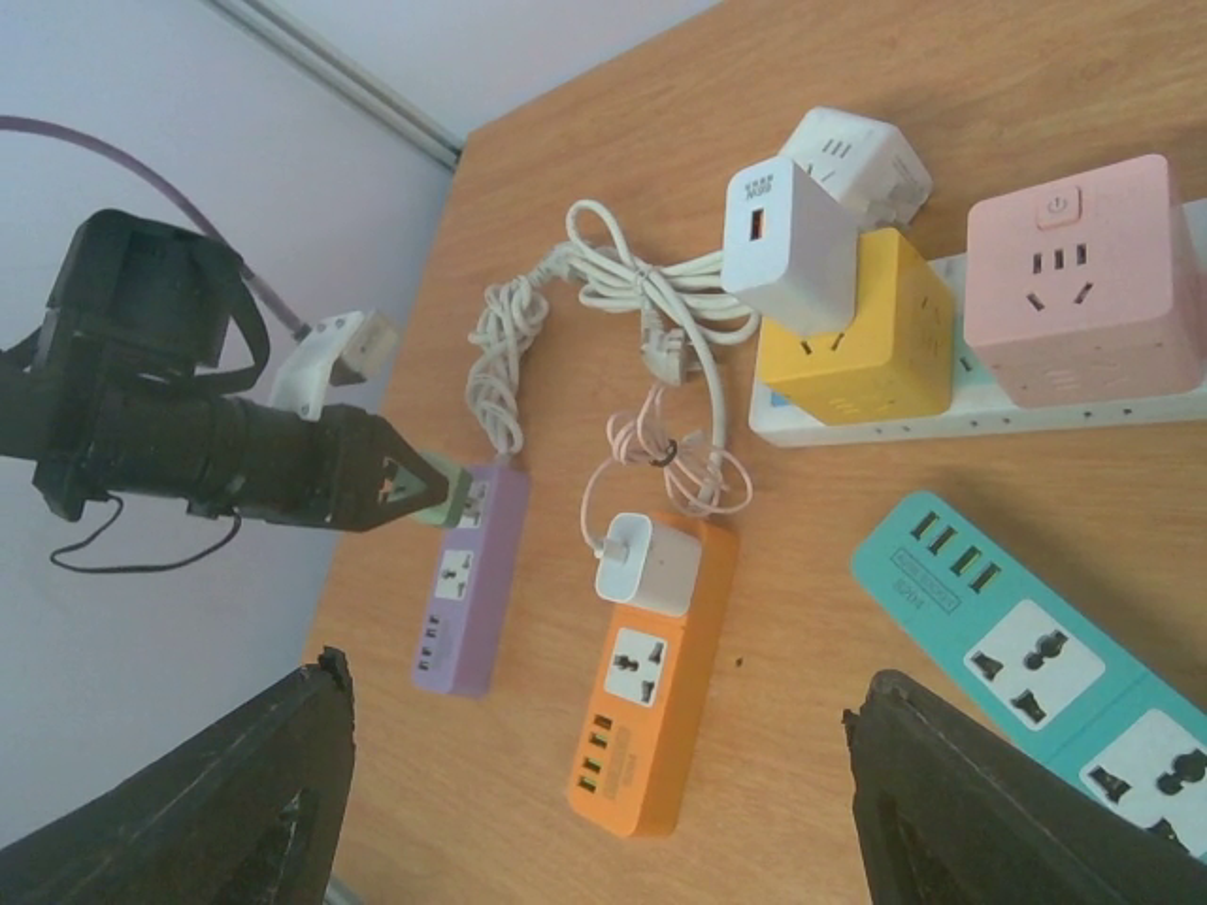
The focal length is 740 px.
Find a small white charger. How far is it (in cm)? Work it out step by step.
Position in the image: (647, 570)
Endpoints: (638, 606), (659, 522)
Size in the image = √((659 - 638)² + (606 - 522)²) = 87 px
Real size ≈ 4.0 cm
Distance = focal length × real size / size in the image = 740 × 4.0 / 87 = 34.0 cm
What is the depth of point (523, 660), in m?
0.48
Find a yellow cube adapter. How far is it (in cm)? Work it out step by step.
Position in the image: (881, 368)
Endpoints: (805, 410), (946, 285)
Size in the image = √((946 - 805)² + (410 - 285)²) = 188 px
Real size ≈ 7.6 cm
Distance = focal length × real size / size in the image = 740 × 7.6 / 188 = 29.9 cm
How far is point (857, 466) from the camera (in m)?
0.36
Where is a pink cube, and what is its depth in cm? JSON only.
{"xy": [1083, 302], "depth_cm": 23.1}
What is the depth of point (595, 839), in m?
0.40
